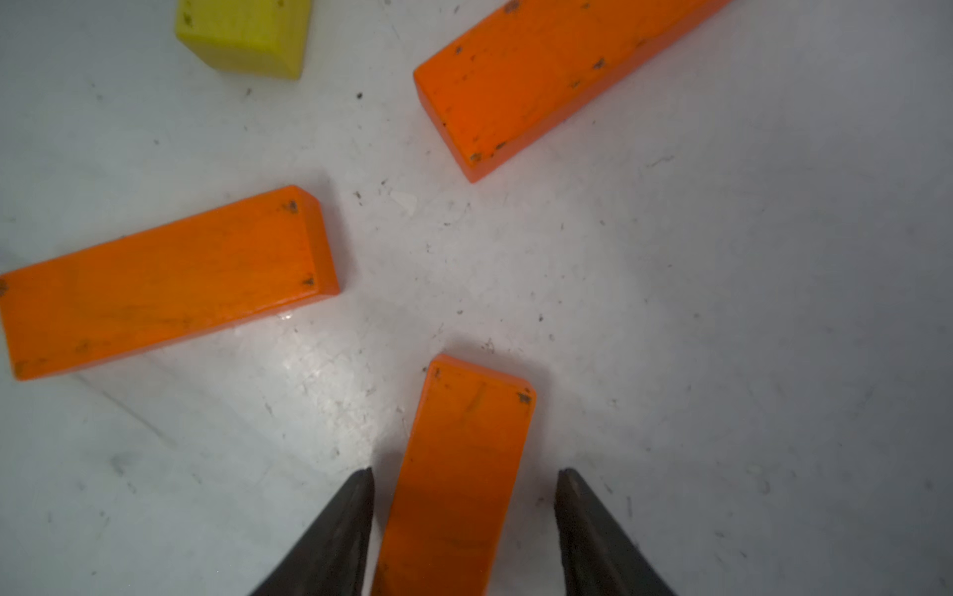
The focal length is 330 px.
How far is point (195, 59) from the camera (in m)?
0.100
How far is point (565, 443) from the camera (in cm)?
9.5
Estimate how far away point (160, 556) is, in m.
0.101
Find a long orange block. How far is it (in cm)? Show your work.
Location: (239, 261)
Edge pixels: (149, 230), (181, 338)
Size in the image = sqrt((181 - 149)**2 + (338 - 230)**2) = 113 px
Actual size ~ 2.7 cm
Distance from the camera = focal length * actual size / size in the image = 330 * 2.7 / 113 = 7.9 cm
